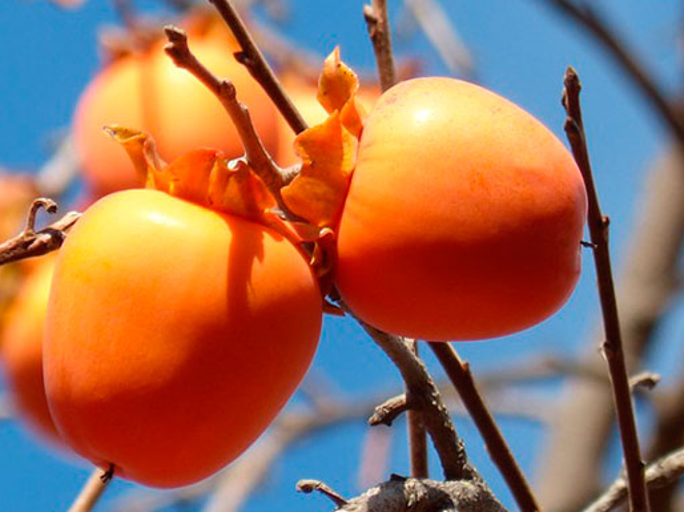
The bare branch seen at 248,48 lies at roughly 48 cm from the camera.
